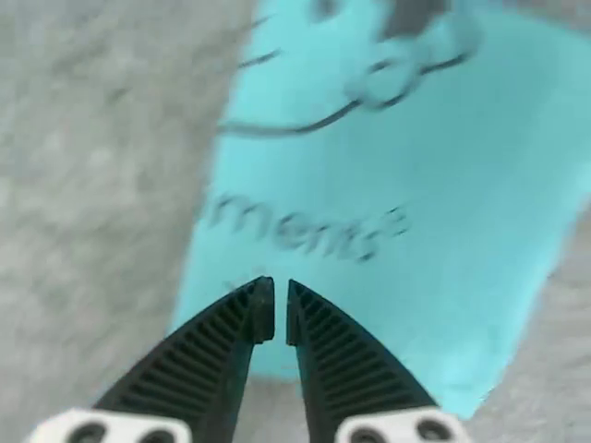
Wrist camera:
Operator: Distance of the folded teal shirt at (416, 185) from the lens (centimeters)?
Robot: 16.1
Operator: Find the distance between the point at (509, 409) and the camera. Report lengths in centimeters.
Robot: 22.2
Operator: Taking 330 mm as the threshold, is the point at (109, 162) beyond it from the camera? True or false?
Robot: False.
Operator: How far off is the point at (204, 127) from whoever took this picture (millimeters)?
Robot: 169
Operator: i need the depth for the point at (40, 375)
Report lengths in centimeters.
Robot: 19.5
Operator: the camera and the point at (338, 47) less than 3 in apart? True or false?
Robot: False.
